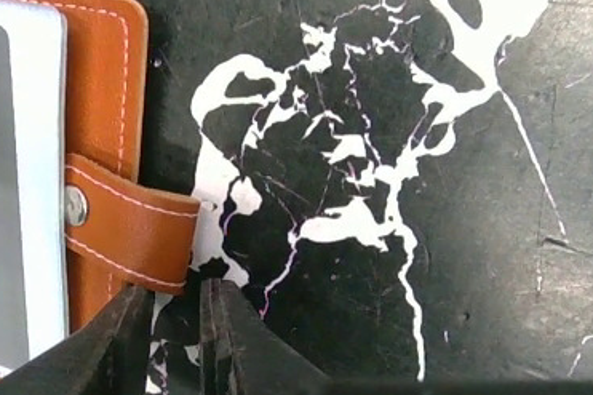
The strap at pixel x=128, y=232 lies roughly 23 millimetres from the fingertips.
